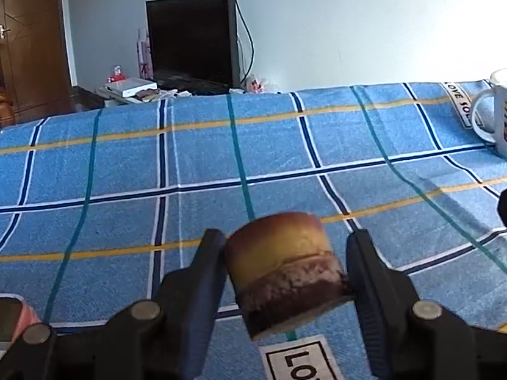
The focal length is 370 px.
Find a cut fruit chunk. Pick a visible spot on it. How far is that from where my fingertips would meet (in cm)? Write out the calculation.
Where the fingertips would meet: pixel (285, 242), depth ≈ 13.1 cm
Cut fruit chunk: pixel (288, 270), depth ≈ 9.3 cm
Forward = object depth - fingertip depth = 9.3 - 13.1 = -3.8 cm
Right of the fingertips ≈ 0.1 cm
Down from the fingertips ≈ -0.2 cm
Straight-line distance = √(forward² + right² + down²) = √((-3.8)² + 0.1² + (-0.2)²) = 3.8 cm
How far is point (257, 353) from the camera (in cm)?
18.1
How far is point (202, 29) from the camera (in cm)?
167.1
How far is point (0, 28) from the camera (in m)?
3.017
